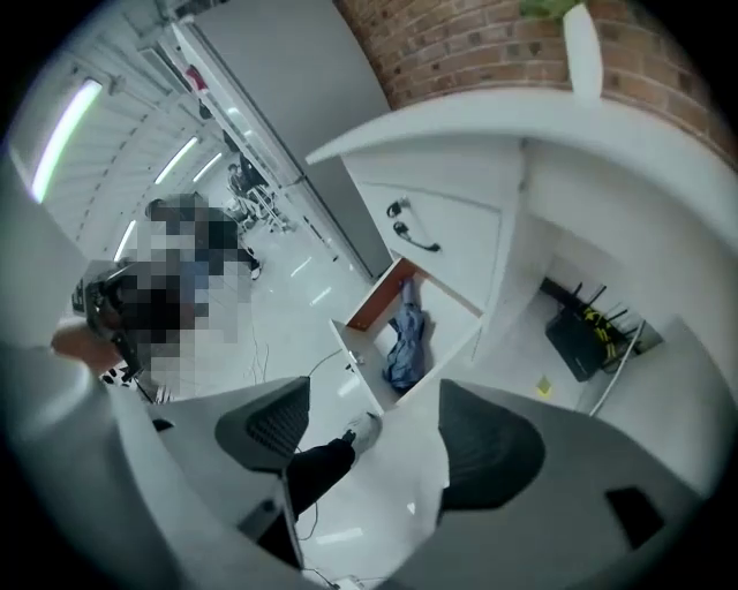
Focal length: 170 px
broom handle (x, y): Broom handle not found
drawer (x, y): <353, 342>
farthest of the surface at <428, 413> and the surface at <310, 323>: surface at <310, 323>
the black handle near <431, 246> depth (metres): 0.27
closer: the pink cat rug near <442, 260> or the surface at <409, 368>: Not in the image
